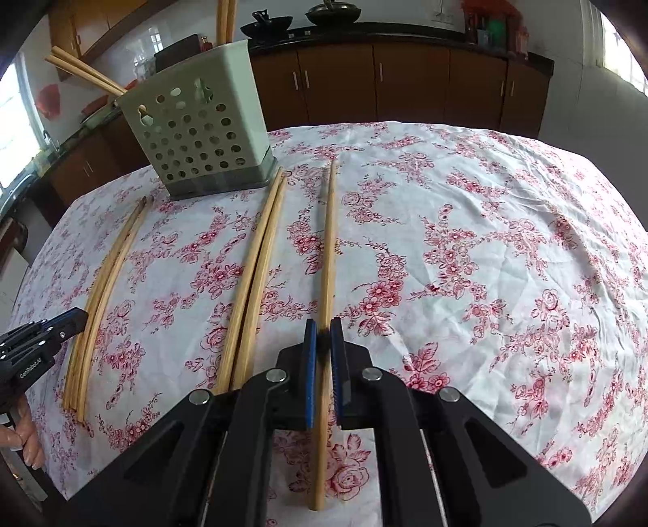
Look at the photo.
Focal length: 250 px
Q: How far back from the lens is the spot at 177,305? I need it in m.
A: 0.156 meters.
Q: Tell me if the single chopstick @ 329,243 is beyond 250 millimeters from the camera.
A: No.
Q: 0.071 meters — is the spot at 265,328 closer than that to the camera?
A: No.
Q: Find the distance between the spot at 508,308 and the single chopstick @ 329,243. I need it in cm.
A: 12.8 centimeters.
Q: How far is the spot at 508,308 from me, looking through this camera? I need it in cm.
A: 12.3 centimeters.
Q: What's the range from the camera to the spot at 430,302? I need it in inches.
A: 5.4 inches.
